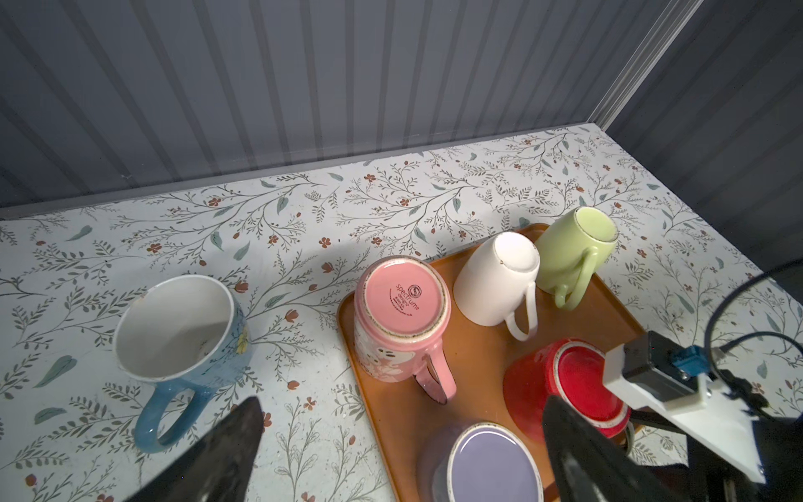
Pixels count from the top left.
Which lateral direction should the end effector move to get clear of the tray at <477, 356>? Left
Measured from the camera's view, what's the offset of the pink mug at <402, 299> from the tray at <477, 356> in left/right, up/down and forward/back? Left 9.3 cm, up 8.1 cm, back 9.9 cm
Which direction, right or left, would a robot push the blue mug at <182, 331> to get it to the pink mug at <402, 299>? Right
